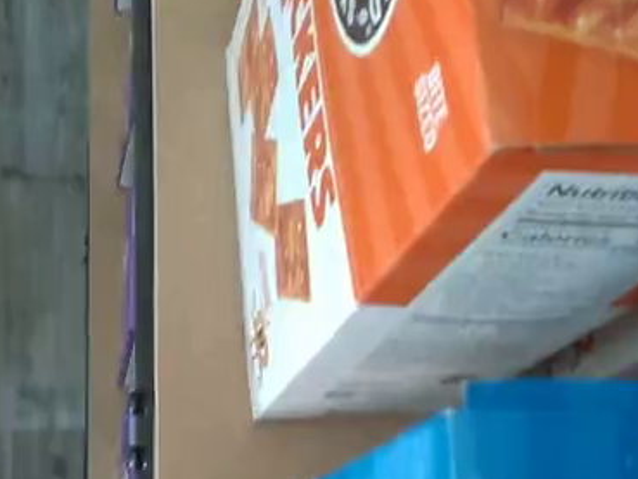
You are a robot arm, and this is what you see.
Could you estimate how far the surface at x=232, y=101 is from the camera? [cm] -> 37.3 centimetres
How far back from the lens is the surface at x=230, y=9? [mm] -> 401 millimetres
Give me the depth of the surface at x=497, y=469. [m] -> 0.133 metres
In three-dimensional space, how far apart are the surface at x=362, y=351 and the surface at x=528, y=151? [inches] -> 4.6 inches
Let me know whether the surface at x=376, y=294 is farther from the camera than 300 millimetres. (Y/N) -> N
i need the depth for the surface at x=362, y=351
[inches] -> 10.5 inches
